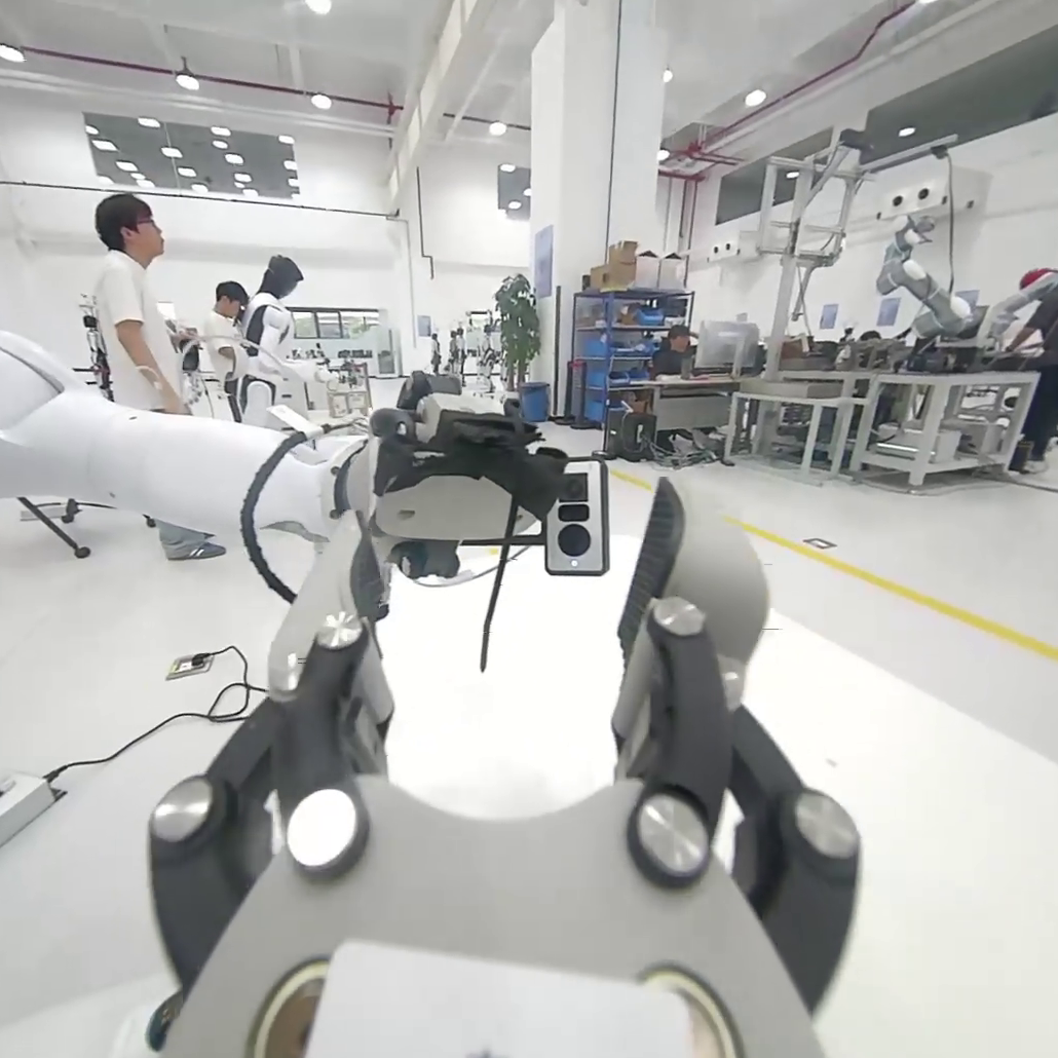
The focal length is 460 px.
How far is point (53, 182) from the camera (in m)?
5.354
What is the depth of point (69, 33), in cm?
463.4
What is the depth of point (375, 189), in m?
6.401
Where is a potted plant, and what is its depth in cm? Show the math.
Location: (519, 322)
Opposite edges: (512, 275), (525, 379)
Size in the image = sqrt((525 - 512)^2 + (379 - 275)^2) = 105 px
Actual size ≈ 122.1 cm
Distance from the camera = focal length * actual size / size in the image = 460 * 122.1 / 105 = 534.9 cm
